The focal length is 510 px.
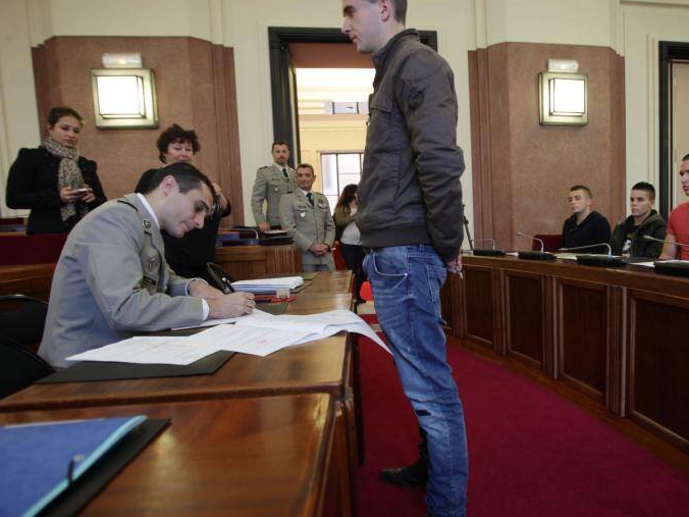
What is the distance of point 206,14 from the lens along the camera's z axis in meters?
4.72

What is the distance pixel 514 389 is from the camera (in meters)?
2.77

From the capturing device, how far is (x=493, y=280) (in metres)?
3.24

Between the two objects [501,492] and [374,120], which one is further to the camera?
[501,492]

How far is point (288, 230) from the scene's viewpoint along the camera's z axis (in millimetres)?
4333

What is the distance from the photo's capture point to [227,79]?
492 cm

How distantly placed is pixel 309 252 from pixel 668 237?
274 centimetres

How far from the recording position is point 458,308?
385 cm

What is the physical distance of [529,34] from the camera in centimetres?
486

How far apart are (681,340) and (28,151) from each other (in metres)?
3.40

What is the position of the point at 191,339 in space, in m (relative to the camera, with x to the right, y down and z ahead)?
(-0.33, 0.18, 1.15)

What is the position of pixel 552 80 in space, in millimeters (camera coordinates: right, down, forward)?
(2032, -1733, 4829)

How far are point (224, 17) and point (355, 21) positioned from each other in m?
3.93

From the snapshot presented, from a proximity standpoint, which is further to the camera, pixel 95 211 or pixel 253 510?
pixel 95 211

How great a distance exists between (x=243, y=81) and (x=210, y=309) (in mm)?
4069

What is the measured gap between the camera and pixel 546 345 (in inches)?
106

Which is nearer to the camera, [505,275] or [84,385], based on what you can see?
[84,385]

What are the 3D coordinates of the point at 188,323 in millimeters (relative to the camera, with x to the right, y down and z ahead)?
(-397, 169, 1340)

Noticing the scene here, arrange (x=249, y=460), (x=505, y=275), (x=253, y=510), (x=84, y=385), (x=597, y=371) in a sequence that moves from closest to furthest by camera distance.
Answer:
1. (x=253, y=510)
2. (x=249, y=460)
3. (x=84, y=385)
4. (x=597, y=371)
5. (x=505, y=275)

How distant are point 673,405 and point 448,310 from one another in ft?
7.29

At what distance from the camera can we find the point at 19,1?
15.7 feet

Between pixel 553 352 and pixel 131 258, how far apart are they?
84.4 inches

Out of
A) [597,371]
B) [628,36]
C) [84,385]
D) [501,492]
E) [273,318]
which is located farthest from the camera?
[628,36]
